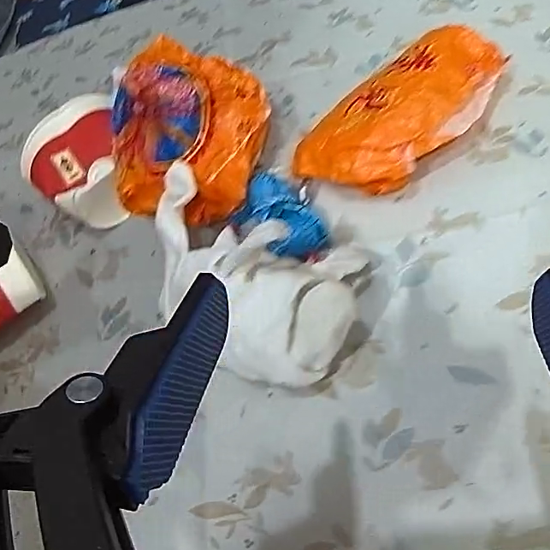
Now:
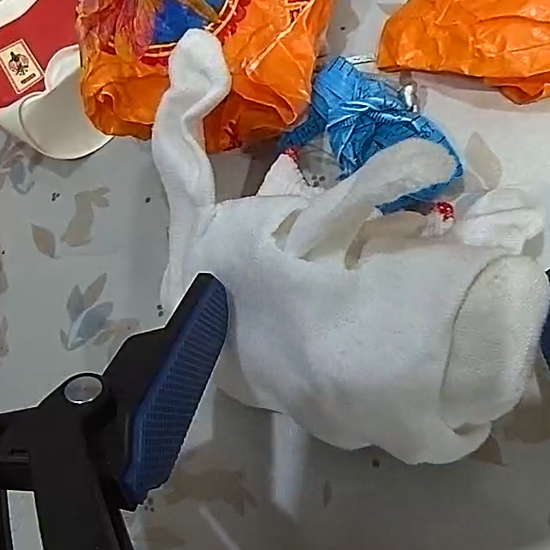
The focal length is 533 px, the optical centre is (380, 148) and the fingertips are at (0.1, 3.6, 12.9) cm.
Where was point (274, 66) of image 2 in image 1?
[225, 177]
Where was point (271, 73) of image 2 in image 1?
[223, 181]
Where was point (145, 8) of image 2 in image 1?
[150, 140]
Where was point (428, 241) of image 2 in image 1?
[292, 270]
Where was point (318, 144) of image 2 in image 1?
[247, 221]
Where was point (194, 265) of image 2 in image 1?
[176, 283]
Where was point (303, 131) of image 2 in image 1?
[239, 214]
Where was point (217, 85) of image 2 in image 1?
[190, 191]
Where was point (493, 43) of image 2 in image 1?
[348, 162]
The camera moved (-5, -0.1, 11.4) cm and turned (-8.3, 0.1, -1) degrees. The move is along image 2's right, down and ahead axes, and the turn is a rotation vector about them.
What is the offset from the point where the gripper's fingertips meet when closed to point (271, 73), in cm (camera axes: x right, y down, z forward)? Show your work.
In image 1: (223, 181)
Lens distortion: too large to triangulate
Estimated depth: about 15.7 cm
Right of the camera = (x - centre x) * depth / focal length = (271 - 380) * 15.7 / 533 = -3.2 cm
Down from the camera = (y - centre y) * depth / focal length = (73 - 148) * 15.7 / 533 = -2.2 cm
Offset = (right, down, depth) - fingertips = (-3.2, -2.2, 15.7) - (0.1, 3.6, 12.9) = (-3.3, -5.8, 2.8) cm
Between the fingers? no
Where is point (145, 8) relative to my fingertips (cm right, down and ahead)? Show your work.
In image 1: (150, 140)
Lens distortion: too large to triangulate
Estimated depth: about 15.2 cm
Right of the camera: about -7.4 cm
Down from the camera: about -4.4 cm
Offset = (right, down, depth) - fingertips = (-7.4, -4.4, 15.2) - (0.1, 3.6, 12.9) = (-7.5, -8.0, 2.3) cm
Between the fingers? no
